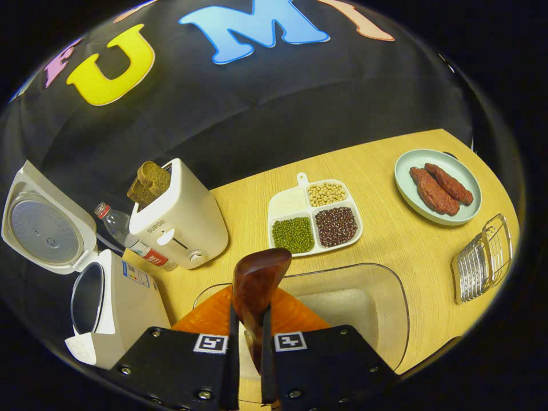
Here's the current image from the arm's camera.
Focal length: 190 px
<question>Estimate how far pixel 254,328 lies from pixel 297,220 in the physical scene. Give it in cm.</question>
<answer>approx 24.5 centimeters</answer>
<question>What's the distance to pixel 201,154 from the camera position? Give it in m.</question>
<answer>Roughly 0.489 meters.</answer>
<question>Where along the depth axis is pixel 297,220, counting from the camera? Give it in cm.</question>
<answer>Approximately 32.3 centimeters.</answer>
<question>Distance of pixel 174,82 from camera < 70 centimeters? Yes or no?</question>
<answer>yes</answer>
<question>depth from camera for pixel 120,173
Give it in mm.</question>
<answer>Estimated at 456 millimeters.</answer>
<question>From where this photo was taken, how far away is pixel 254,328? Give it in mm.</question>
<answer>Pixel 254,328 sits about 89 millimeters away.</answer>
